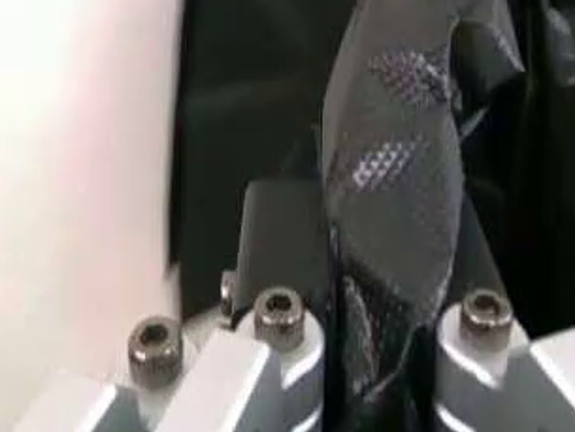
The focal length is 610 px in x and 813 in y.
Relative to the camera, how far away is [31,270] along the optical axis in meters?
0.404

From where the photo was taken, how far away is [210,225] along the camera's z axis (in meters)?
0.354

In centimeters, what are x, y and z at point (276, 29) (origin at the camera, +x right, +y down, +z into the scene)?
(-0.5, -7.2, 30.9)

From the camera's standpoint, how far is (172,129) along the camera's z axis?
373 mm

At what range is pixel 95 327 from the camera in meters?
0.440

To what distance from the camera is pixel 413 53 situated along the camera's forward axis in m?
0.114

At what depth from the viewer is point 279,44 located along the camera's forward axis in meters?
0.314

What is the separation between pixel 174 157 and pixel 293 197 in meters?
0.280

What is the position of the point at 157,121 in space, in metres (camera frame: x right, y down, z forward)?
(-0.078, -0.043, 0.369)

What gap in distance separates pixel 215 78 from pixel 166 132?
0.077 meters

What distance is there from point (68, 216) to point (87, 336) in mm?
85

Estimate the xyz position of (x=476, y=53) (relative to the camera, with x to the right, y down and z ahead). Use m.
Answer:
(0.038, -0.025, 0.122)

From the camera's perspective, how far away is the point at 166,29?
1.116ft

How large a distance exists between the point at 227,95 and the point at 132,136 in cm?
8.4

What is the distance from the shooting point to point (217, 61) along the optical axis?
0.996 feet

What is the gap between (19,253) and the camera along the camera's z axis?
39.5 cm
